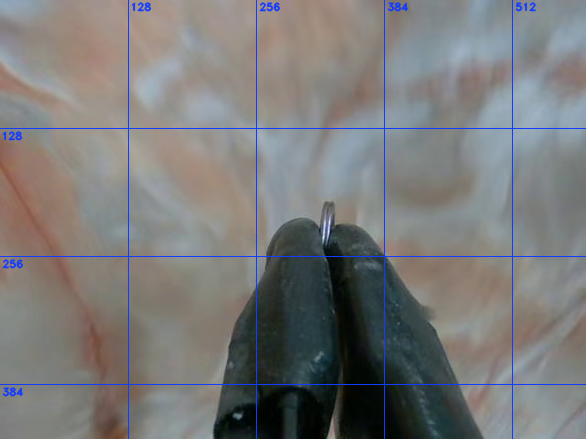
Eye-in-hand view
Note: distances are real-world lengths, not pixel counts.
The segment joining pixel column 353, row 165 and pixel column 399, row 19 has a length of 0.072 m.
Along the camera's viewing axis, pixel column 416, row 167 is 0.214 m out.
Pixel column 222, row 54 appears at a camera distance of 0.151 m.
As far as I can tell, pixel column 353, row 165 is 0.202 m from the camera.
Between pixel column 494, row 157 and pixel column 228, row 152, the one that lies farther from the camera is pixel column 494, row 157.
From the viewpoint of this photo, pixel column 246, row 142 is 0.178 m away.
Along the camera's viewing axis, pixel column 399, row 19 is 0.165 m out.
